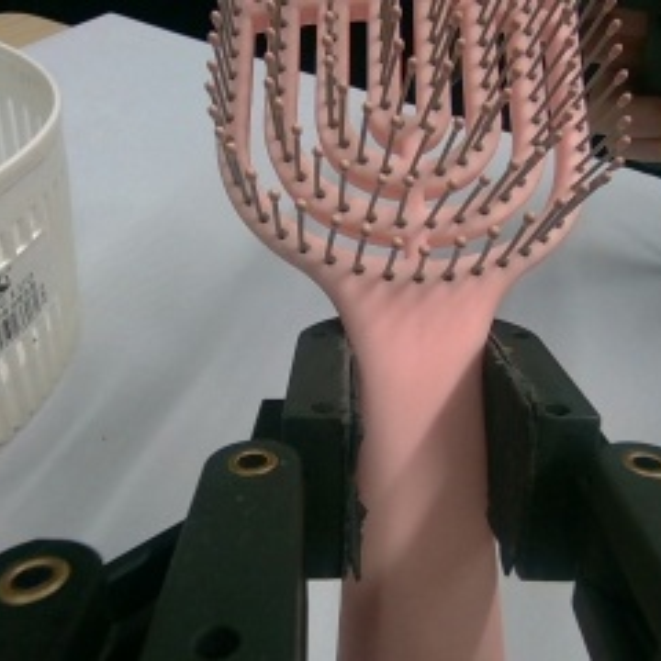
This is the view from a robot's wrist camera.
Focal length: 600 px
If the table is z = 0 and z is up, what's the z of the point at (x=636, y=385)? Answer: It's 0.0 inches up.
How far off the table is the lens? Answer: The camera is at 7.8 inches.
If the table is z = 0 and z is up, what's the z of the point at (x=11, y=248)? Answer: It's 3.2 inches up.
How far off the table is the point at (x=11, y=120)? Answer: Its height is 3.1 inches.
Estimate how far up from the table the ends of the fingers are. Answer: I'd estimate 4.6 inches.
